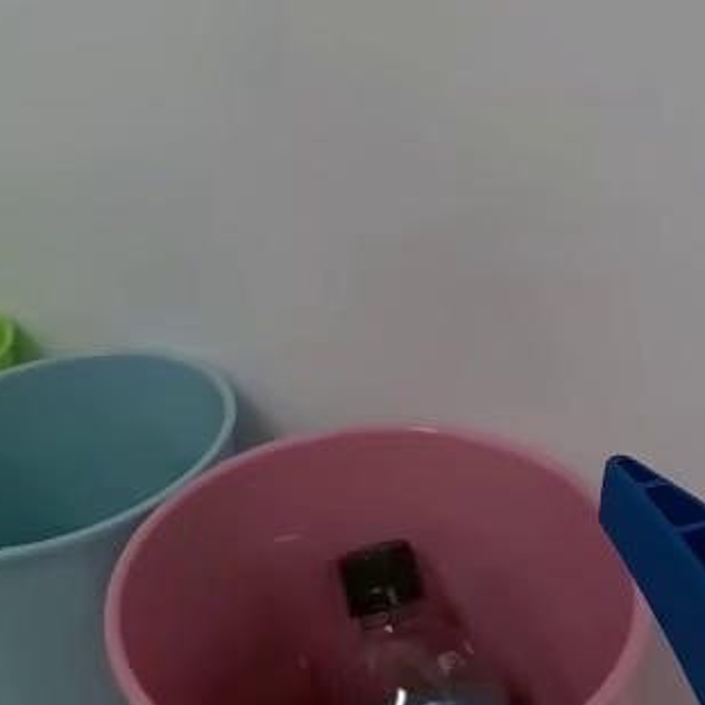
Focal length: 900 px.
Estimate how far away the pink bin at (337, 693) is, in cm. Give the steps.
Physical size ~ 13.2 cm
Edge pixels: (123, 693), (629, 693)
Size in pixels = 629 - 123 = 506 px
Depth = focal length * physical size / size in pixels = 900 * 13.2 / 506 = 23.5 cm
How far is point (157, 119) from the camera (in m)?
0.400
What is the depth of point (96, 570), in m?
0.316
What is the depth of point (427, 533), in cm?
34.4
